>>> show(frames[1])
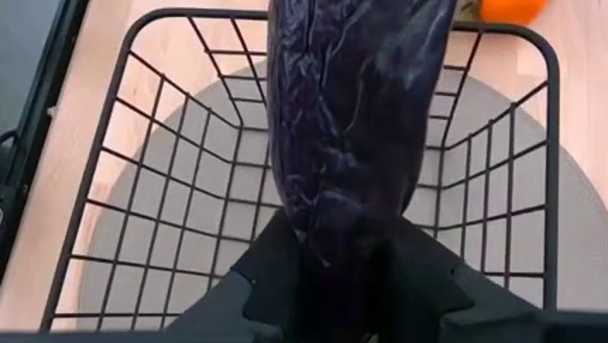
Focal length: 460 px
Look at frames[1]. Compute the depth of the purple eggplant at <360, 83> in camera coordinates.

Maybe 7.1 centimeters.

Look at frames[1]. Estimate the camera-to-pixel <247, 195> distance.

Maybe 34.8 centimeters.

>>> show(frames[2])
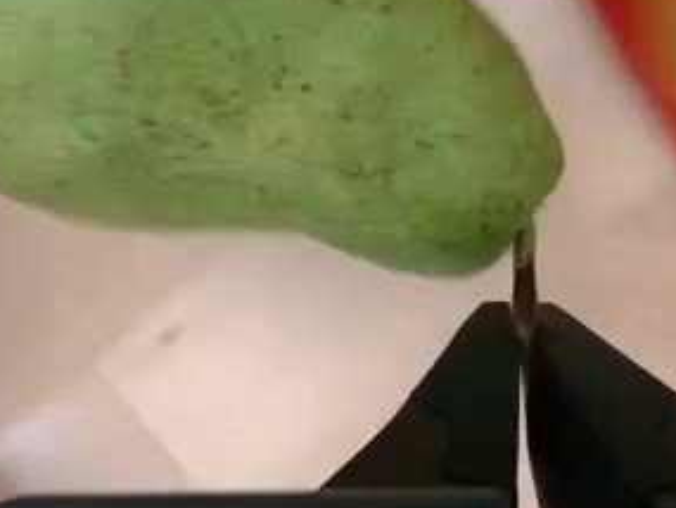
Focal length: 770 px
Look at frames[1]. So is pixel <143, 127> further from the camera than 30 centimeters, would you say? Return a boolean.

true

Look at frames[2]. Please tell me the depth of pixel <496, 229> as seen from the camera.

11.8 centimeters or so.

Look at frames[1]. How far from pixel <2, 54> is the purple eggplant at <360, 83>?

roughly 175.2 centimeters

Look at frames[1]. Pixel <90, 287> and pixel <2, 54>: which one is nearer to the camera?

Closer: pixel <90, 287>

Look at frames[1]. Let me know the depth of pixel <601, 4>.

Looks like 34.3 centimeters.

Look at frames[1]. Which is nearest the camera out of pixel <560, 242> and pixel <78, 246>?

Pixel <560, 242>, I think.

